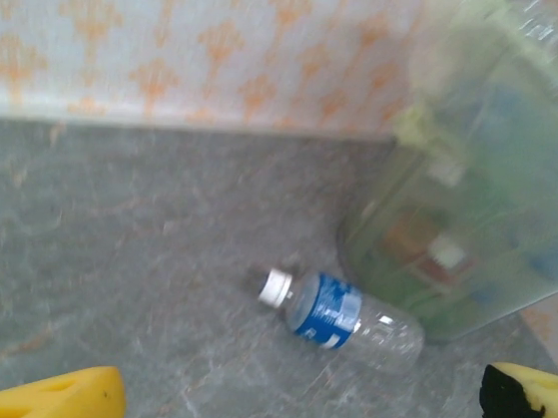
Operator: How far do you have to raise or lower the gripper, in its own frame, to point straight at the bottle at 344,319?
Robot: 5.7in down
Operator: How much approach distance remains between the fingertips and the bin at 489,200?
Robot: ~9.2in
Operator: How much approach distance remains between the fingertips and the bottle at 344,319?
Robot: ~8.6in
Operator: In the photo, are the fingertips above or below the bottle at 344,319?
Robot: below
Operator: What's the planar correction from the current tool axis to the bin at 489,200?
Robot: 6.1in to the right and 1.4in down
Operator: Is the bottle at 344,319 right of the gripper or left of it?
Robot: right
